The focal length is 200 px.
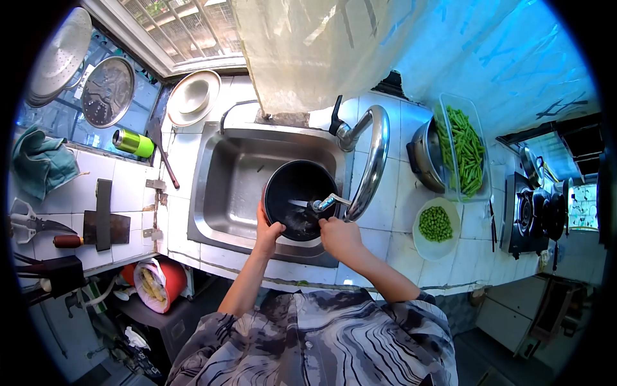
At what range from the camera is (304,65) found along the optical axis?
12.52 inches

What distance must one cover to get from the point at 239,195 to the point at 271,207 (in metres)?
0.314

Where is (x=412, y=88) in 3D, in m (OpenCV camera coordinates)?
(0.293, -0.320, 0.456)

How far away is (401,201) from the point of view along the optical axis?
0.582m

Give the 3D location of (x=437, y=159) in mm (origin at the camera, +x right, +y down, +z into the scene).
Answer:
(431, -133, 571)

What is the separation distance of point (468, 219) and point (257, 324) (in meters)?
0.782

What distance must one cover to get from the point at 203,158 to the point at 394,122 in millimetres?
646

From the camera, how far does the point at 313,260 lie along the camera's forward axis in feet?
1.881

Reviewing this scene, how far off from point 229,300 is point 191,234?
32.4 centimetres

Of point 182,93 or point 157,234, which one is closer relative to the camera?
point 182,93

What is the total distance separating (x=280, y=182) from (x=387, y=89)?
47.9 cm

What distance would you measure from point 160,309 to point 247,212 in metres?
0.590

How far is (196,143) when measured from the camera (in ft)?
1.885

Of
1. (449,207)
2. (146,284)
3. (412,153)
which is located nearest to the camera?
(412,153)

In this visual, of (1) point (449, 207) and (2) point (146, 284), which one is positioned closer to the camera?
(1) point (449, 207)

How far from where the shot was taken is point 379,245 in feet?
1.923

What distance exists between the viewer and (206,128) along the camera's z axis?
57.5 centimetres

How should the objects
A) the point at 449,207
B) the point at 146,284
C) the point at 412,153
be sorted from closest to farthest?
the point at 412,153
the point at 449,207
the point at 146,284

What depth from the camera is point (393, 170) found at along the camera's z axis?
0.583 metres

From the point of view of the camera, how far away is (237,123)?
1.880 ft

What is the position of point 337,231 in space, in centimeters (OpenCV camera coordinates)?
(5.0, 6.7, 39.2)

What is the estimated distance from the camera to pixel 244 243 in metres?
0.598

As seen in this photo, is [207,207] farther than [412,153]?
Yes
